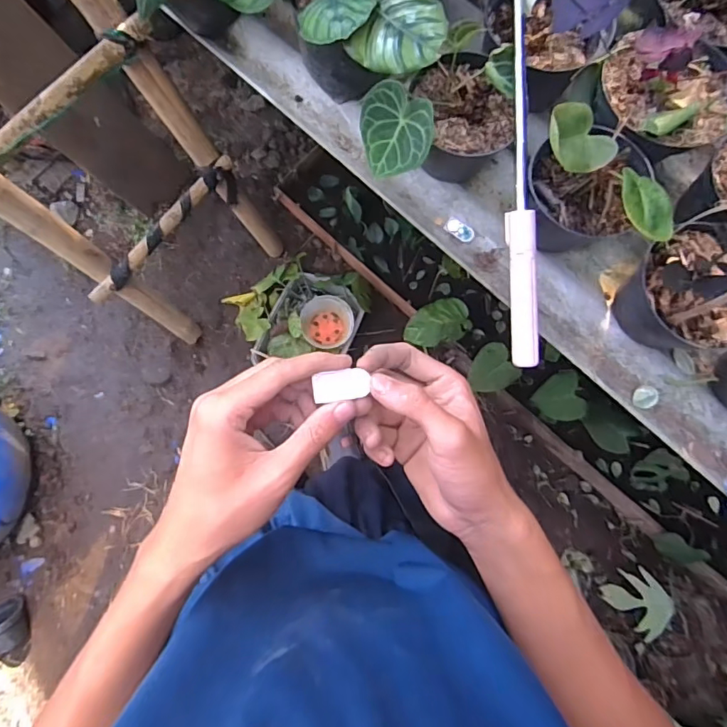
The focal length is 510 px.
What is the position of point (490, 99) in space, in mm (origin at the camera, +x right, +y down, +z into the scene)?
(143, -301, 545)

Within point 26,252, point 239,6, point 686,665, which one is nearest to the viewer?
point 239,6

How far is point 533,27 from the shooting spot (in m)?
0.565

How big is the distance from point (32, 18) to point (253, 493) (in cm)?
115.7

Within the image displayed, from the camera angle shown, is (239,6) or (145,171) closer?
(239,6)

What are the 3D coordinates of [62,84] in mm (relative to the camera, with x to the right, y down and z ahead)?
(-468, -434, 719)

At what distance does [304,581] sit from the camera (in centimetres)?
36.4

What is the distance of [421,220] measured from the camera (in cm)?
61.7

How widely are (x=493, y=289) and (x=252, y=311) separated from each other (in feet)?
3.150

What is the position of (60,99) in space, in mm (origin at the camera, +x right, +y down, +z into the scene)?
(-477, -415, 730)

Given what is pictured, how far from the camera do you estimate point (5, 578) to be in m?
1.450

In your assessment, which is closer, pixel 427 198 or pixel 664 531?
pixel 427 198

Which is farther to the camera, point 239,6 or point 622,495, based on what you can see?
point 622,495

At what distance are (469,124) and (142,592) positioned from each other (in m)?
0.524

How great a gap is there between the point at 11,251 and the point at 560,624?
1.825 metres

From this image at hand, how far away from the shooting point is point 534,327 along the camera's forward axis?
0.545m

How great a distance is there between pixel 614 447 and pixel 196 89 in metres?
1.587

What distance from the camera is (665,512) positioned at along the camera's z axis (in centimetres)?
142.4

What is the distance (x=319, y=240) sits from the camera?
1473 mm

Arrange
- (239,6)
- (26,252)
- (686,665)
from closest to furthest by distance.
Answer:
(239,6)
(686,665)
(26,252)

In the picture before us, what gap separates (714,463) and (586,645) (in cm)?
35.5

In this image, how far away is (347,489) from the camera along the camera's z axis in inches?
20.54

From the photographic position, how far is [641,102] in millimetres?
522
